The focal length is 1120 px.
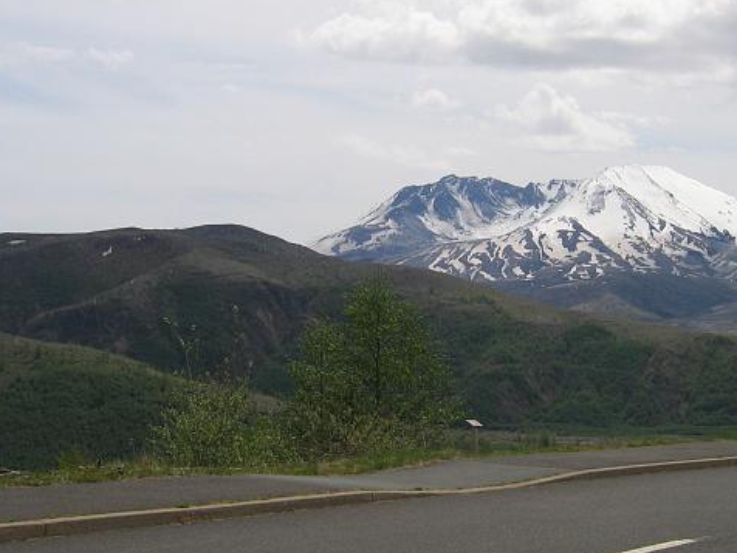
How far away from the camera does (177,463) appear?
20803 millimetres

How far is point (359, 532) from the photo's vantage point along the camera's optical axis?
38.9 ft

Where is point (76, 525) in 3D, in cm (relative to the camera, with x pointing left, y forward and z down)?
(291, 1143, 249)

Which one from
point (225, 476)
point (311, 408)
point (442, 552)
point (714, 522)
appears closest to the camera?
point (442, 552)

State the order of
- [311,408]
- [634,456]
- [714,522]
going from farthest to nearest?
[311,408], [634,456], [714,522]

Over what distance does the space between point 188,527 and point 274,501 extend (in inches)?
61.3

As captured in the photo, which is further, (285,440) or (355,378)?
(355,378)

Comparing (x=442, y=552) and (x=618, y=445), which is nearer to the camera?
(x=442, y=552)

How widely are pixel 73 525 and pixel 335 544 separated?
2655 mm

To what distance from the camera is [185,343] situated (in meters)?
26.7

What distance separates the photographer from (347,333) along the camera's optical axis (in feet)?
151

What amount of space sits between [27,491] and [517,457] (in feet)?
34.9

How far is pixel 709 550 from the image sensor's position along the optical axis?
10.9 metres

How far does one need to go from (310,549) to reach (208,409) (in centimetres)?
2218

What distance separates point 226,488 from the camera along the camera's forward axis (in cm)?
1438

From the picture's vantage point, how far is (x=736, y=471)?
68.6 feet

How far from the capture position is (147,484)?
1471 centimetres

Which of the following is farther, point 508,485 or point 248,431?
point 248,431

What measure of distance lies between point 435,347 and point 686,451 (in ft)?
83.9

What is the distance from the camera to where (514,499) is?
15.3 metres

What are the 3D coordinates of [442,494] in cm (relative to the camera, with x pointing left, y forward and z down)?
(-102, 1559, 303)

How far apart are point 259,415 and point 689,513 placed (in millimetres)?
22147

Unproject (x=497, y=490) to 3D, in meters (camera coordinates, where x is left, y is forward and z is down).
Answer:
(-1.91, 16.50, 3.15)
